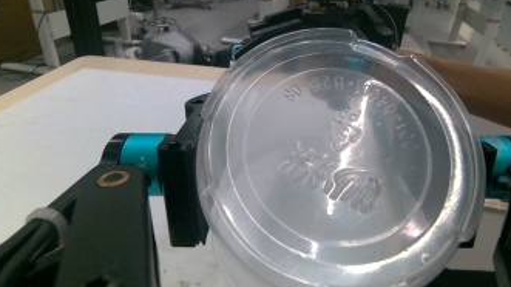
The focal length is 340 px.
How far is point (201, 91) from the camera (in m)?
0.55
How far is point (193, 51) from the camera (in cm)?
204.2
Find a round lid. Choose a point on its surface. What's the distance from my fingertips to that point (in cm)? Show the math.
Where the fingertips would meet: pixel (309, 136), depth ~ 11.4 cm
Round lid: pixel (341, 173), depth ~ 8.5 cm
Ahead = object depth - fingertip depth = 8.5 - 11.4 = -2.9 cm
Right of the fingertips ~ 0.6 cm
Down from the fingertips ~ 0.8 cm
Distance = sqrt(ahead**2 + right**2 + down**2) = sqrt((-2.9)**2 + 0.6**2 + 0.8**2) = 3.1 cm
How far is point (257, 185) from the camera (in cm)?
8.4
